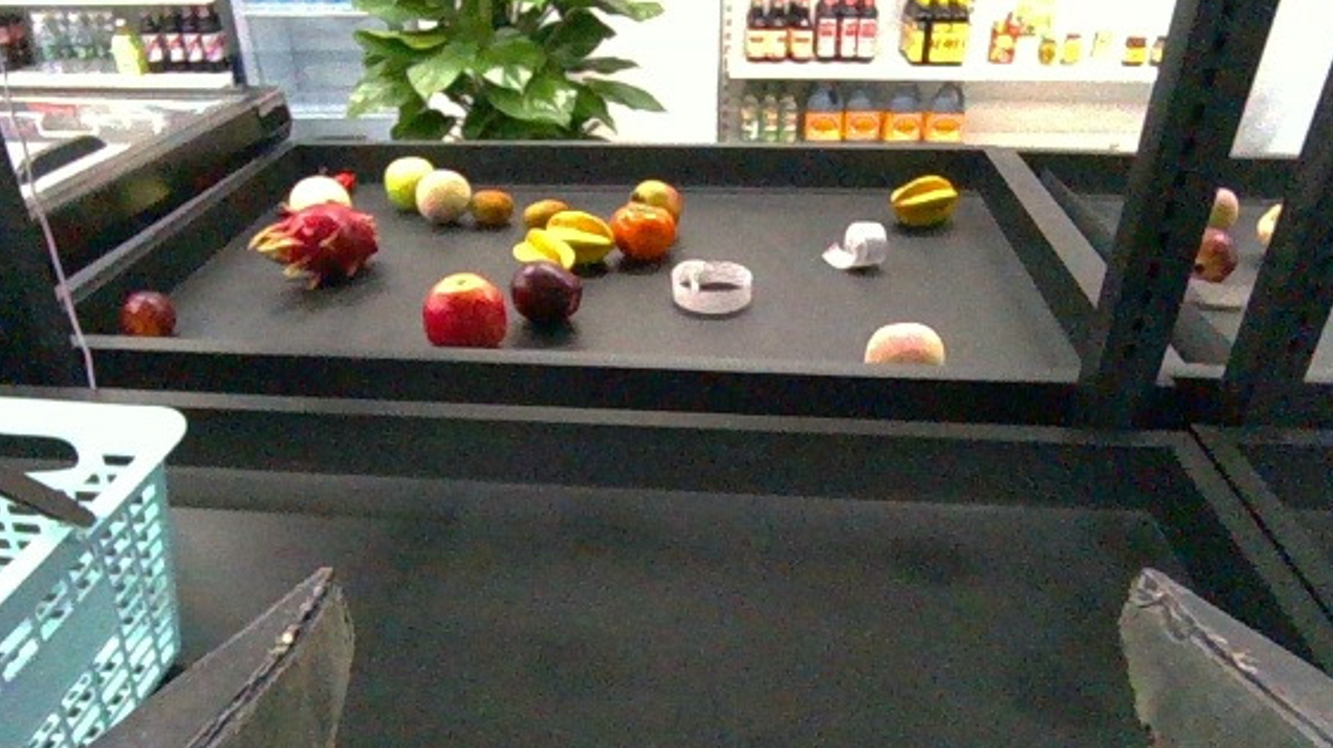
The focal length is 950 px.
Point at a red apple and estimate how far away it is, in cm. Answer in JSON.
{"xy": [464, 307], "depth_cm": 103.1}
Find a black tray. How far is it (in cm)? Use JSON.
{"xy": [1003, 283], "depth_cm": 118.2}
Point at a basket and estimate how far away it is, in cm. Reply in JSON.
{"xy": [36, 635], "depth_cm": 50.5}
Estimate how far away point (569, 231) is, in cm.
123.8
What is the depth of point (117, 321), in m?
1.09
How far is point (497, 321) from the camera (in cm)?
105.3
